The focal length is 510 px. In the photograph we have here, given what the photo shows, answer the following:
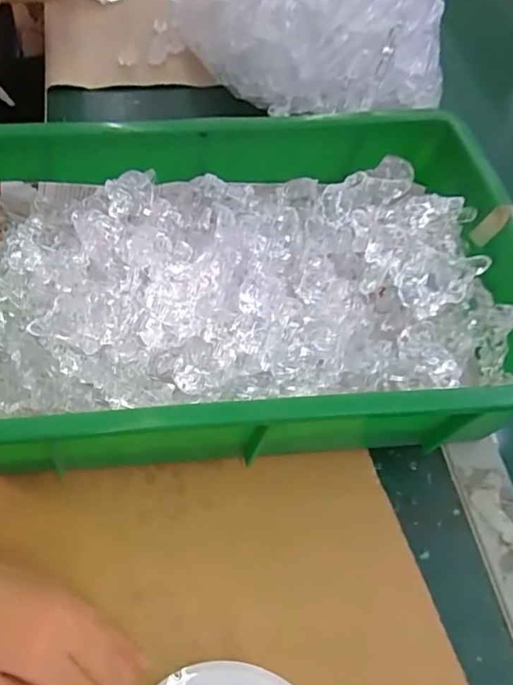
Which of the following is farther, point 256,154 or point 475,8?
point 475,8

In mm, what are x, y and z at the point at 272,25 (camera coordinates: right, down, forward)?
(-1, -268, 516)

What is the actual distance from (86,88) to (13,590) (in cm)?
56.7

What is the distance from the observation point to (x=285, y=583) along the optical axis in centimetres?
32.7

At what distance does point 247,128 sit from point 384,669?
1.330 feet

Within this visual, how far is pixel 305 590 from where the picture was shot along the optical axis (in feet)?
1.076

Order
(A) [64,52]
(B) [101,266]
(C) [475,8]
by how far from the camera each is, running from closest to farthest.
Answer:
1. (B) [101,266]
2. (A) [64,52]
3. (C) [475,8]

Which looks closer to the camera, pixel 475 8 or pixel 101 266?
pixel 101 266

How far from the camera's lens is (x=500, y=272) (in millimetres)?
435

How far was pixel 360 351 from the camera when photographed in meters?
0.386

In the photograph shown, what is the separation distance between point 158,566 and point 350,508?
141 mm

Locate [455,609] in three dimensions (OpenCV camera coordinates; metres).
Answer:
(0.123, 0.179, 0.347)

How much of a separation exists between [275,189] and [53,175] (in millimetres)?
193

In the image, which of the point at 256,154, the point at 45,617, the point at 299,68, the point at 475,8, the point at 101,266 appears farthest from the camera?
the point at 475,8

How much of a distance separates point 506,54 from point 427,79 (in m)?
0.325

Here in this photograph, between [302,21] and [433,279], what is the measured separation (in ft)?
0.843

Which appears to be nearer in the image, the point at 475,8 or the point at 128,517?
the point at 128,517

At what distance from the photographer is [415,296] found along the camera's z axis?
41.7cm

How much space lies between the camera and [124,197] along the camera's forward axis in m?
0.398

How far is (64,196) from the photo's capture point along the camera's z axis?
439 mm

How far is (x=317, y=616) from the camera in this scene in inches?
12.63

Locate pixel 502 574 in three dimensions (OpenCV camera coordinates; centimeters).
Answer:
(15.7, 16.1, 36.9)

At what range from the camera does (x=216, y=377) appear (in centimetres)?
33.1
